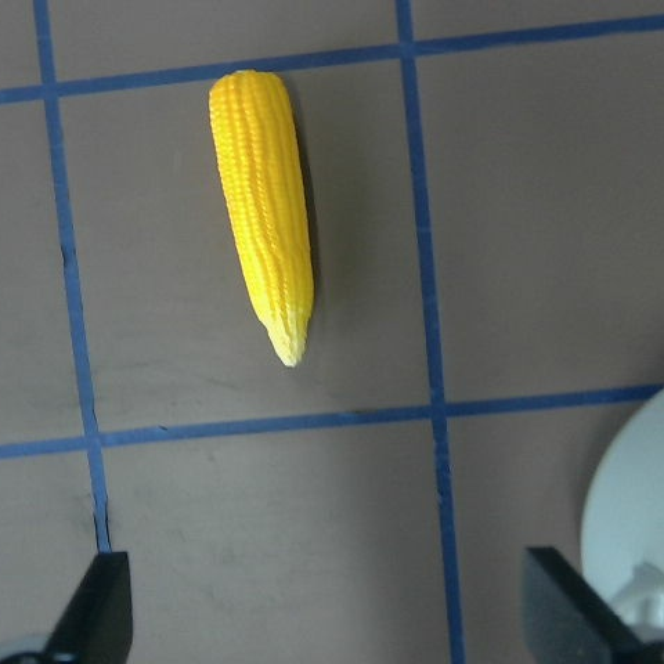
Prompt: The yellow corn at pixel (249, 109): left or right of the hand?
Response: Left.

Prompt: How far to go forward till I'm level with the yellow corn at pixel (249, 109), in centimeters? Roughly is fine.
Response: 24 cm.

